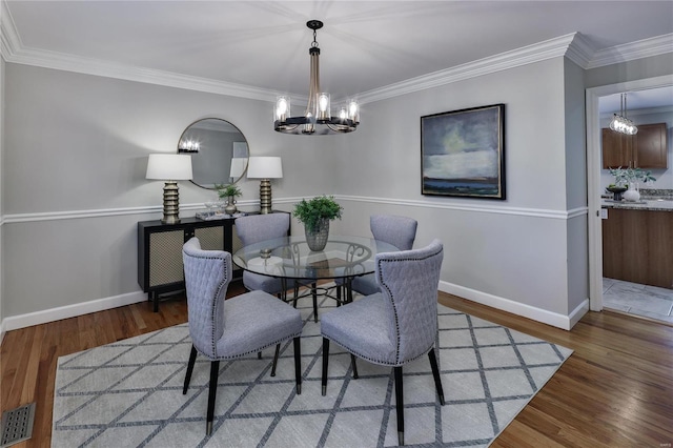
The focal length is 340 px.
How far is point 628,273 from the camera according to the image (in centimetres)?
410

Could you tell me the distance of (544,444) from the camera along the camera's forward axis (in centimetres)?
168

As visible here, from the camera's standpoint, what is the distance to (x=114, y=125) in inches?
131

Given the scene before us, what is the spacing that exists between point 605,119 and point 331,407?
7.08 metres

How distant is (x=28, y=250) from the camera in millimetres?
3002

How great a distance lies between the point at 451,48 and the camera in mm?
2977

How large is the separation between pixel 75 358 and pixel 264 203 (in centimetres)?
240

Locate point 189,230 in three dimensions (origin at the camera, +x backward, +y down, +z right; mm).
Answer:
(-3455, 69, -1488)

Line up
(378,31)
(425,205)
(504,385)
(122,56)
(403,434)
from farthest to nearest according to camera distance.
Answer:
(425,205), (122,56), (378,31), (504,385), (403,434)

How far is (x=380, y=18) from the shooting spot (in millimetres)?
2395

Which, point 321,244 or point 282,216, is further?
point 282,216

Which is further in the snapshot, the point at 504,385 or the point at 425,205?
the point at 425,205

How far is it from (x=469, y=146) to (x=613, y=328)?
204cm

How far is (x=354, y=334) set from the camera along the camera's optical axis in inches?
72.7

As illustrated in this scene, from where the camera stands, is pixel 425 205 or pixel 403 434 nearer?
pixel 403 434

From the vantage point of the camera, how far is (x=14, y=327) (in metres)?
2.94

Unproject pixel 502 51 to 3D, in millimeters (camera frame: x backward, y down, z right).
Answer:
(-3023, -1535, 1470)

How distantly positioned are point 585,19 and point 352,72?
1977mm

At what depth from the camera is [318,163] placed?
16.5 feet

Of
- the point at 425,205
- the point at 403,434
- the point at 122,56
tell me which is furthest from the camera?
the point at 425,205

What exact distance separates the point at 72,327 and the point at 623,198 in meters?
6.75

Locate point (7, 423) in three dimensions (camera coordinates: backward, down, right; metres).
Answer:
(-1.81, 1.06, -1.75)

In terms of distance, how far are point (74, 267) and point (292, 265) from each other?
2.40m
